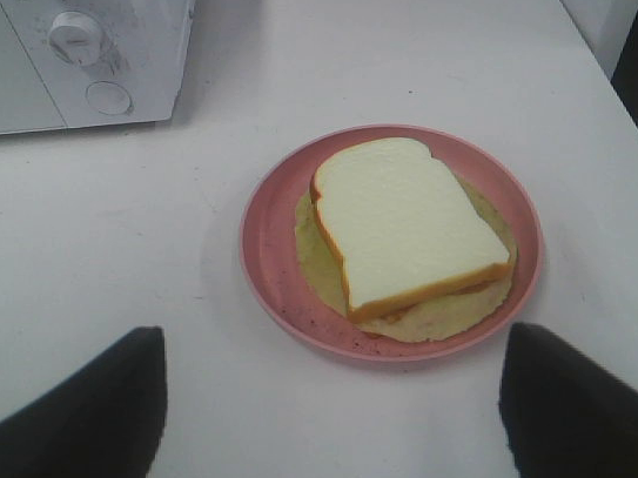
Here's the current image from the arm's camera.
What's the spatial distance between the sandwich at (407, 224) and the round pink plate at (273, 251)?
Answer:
Roughly 10.6 centimeters in a straight line.
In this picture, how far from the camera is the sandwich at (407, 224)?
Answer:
It's 38.1 centimeters away.
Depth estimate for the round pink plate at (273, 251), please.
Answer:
43.1 centimeters.
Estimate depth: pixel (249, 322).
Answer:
About 40.6 centimeters.
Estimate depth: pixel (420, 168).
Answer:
Maybe 40.9 centimeters.
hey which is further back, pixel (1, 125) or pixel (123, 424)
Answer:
It's pixel (1, 125).
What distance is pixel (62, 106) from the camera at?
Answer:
Depth: 50.5 centimeters.
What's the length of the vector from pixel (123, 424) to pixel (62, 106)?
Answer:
I get 46.9 centimeters.
